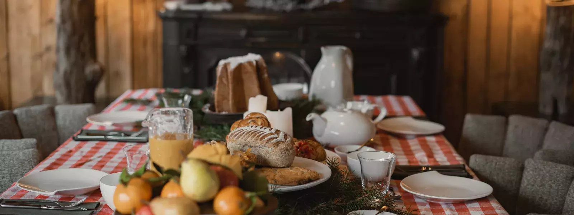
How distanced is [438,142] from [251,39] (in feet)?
6.33

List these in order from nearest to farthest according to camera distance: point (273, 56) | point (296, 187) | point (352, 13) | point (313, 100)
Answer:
point (296, 187) < point (313, 100) < point (273, 56) < point (352, 13)

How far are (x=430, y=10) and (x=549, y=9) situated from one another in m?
0.81

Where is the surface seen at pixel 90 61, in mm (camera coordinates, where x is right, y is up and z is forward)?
(-1173, 277, 3184)

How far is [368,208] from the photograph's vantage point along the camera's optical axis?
1.01 m

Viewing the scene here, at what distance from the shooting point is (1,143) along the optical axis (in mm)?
1451

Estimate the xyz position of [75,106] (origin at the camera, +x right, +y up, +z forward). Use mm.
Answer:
(-849, 5, 2145)

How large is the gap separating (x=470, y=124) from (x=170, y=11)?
2049mm

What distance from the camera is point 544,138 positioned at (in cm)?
189

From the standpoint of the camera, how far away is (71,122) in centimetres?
210

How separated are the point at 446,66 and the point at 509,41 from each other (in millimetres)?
463

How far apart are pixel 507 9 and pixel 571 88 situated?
790 mm

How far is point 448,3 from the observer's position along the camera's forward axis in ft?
12.3

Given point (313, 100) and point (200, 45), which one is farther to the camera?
point (200, 45)

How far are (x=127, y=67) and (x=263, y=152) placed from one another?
121 inches

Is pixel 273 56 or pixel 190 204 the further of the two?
pixel 273 56

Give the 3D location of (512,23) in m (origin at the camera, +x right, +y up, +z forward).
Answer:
(1.58, 0.59, 3.74)

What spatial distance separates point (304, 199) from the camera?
100cm

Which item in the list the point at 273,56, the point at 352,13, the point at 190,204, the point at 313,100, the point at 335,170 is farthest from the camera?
the point at 352,13

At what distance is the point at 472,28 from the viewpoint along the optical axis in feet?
12.4

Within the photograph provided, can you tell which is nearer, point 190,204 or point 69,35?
point 190,204

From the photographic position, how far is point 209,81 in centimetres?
354

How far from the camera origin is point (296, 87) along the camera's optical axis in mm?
2367
